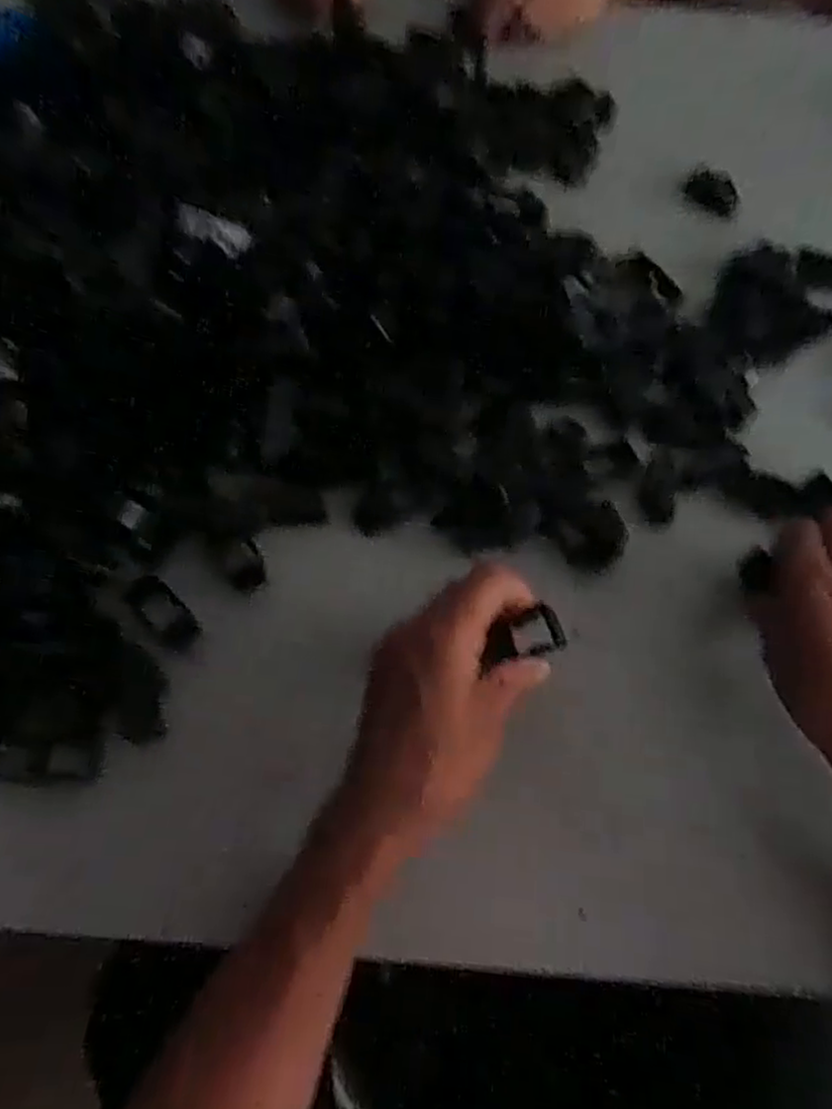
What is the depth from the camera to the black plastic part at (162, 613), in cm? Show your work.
Opposite edges: (133, 581), (192, 644)
Physical size across the line of sight ~ 4.8 cm
Size in pixels = sqrt((192 - 133)**2 + (644 - 581)**2) = 86 px
Focal length ~ 720 px
Depth = focal length * physical size / size in pixels = 720 * 4.8 / 86 = 40.2 cm
